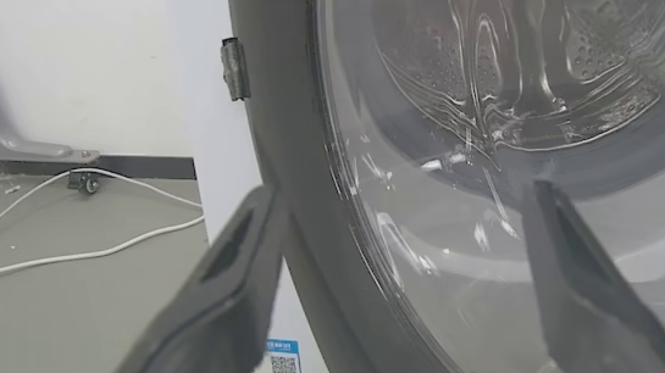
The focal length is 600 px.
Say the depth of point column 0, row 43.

1213 millimeters

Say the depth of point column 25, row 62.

1225 millimeters

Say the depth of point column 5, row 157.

1315 millimeters

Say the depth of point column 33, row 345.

905 millimeters

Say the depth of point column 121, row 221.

1176 millimeters

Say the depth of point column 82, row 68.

1206 millimeters

